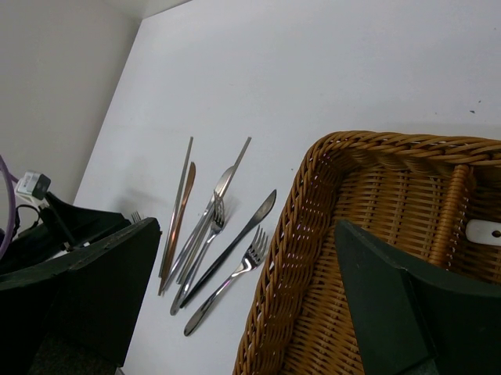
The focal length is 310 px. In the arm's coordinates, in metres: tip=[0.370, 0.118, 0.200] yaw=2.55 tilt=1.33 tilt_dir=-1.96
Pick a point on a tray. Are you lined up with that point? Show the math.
Tray: at (412, 189)
Spot straight below the gripper: (376, 265)
Gap right in the picture ~ 0.044 m
Gap up in the picture ~ 0.061 m
Picture right, in the arm's axes = (cos(yaw), sin(yaw)) = (cos(2.55), sin(2.55)) = (-0.830, 0.558)
Picture up, in the arm's axes = (-sin(yaw), cos(yaw)) = (-0.558, -0.830)
Move = gap right * picture right + gap up * picture up = 0.044 * (-0.830, 0.558) + 0.061 * (-0.558, -0.830) = (-0.071, -0.026) m
Goal = tip + move = (0.370, 0.118) + (-0.071, -0.026) = (0.299, 0.092) m
Length of the move = sqrt((-0.071)**2 + (-0.026)**2) = 0.076 m
Lined up (within 0.02 m)? 0.076 >= 0.02, so no
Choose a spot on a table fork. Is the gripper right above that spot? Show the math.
Table fork: at (254, 255)
Spot straight below the gripper: (376, 265)
Gap right in the picture ~ -0.140 m
Gap up in the picture ~ 0.023 m
Picture right, in the arm's axes = (cos(yaw), sin(yaw)) = (cos(2.55), sin(2.55)) = (-0.830, 0.558)
Picture up, in the arm's axes = (-sin(yaw), cos(yaw)) = (-0.558, -0.830)
Move = gap right * picture right + gap up * picture up = -0.140 * (-0.830, 0.558) + 0.023 * (-0.558, -0.830) = (0.103, -0.097) m
Goal = tip + move = (0.370, 0.118) + (0.103, -0.097) = (0.473, 0.021) m
Length of the move = sqrt(0.103**2 + (-0.097)**2) = 0.141 m
Lined up (within 0.02 m)? 0.141 >= 0.02, so no
